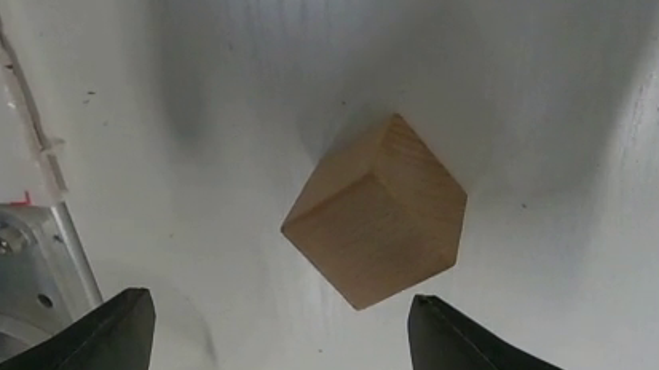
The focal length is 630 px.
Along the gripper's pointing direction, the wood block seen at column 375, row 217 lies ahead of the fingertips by 0.7 cm.
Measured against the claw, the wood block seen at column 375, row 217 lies right.
